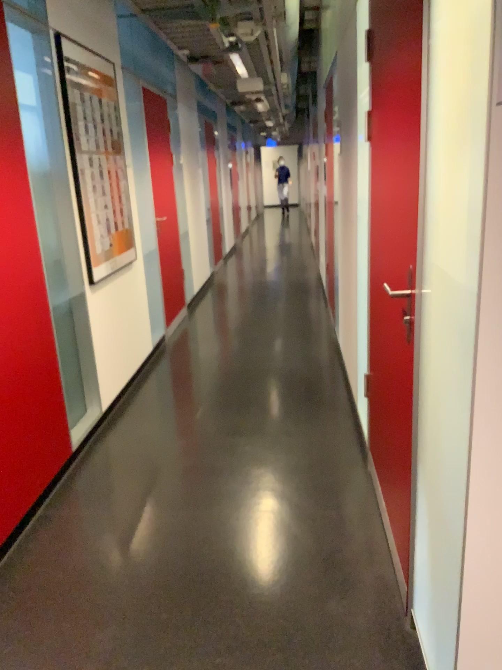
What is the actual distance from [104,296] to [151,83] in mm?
2455

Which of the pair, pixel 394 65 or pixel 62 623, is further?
pixel 62 623

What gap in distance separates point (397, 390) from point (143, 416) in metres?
1.82

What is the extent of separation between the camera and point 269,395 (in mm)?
3697

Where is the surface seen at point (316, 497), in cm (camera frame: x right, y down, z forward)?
(30, 76, 251)

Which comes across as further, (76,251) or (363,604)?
(76,251)

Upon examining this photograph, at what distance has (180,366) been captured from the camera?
170 inches

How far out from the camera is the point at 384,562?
82.0 inches

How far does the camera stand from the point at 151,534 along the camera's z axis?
2311 mm

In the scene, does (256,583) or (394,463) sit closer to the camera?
(256,583)

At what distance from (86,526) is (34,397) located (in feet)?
1.95

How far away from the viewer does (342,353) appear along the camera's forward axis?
4180mm

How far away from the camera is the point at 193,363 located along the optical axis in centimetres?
437

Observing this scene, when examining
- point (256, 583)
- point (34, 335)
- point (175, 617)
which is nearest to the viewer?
point (175, 617)

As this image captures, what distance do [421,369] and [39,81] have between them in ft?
7.82

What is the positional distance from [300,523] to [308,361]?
205cm

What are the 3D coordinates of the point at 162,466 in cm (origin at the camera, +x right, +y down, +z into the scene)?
(-45, 70, 286)

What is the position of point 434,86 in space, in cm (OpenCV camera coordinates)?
(41, -54, 126)

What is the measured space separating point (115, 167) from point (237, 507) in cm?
230

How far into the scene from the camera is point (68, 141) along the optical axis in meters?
2.99

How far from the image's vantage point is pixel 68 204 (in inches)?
117

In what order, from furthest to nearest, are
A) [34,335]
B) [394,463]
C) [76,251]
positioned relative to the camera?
[76,251], [34,335], [394,463]

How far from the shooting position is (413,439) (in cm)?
169
